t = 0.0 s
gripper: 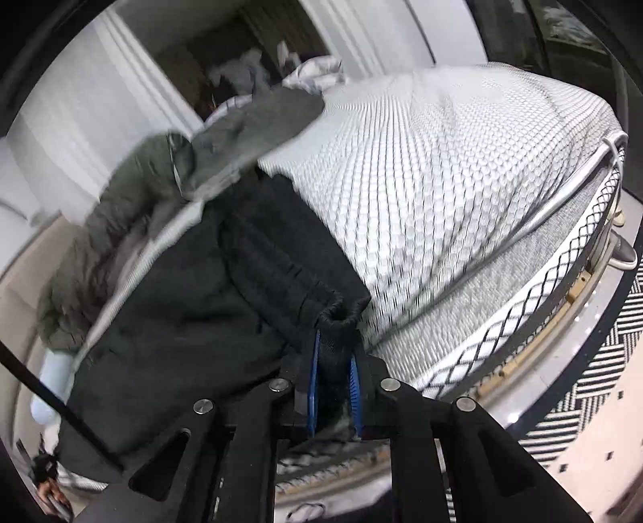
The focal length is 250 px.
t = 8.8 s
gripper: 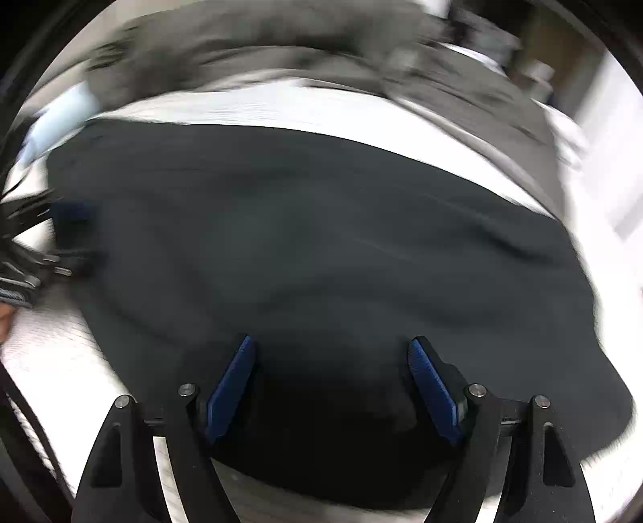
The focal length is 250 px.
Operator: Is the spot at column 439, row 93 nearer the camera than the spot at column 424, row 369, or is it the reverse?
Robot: The spot at column 424, row 369
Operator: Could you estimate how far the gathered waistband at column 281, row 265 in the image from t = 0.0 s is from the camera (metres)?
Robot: Roughly 0.183 m
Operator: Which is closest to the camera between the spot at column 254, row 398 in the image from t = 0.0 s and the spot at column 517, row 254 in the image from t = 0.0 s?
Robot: The spot at column 254, row 398 in the image from t = 0.0 s
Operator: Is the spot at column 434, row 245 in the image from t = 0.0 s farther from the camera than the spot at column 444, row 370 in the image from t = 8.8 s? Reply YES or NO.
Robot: YES
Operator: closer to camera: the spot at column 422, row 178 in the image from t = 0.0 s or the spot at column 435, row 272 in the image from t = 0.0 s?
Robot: The spot at column 435, row 272 in the image from t = 0.0 s
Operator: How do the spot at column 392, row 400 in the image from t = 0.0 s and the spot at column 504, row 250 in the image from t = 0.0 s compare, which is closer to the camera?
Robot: The spot at column 392, row 400 in the image from t = 0.0 s
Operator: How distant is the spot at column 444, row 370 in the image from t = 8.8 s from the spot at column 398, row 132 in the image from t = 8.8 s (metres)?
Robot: Roughly 0.430 m
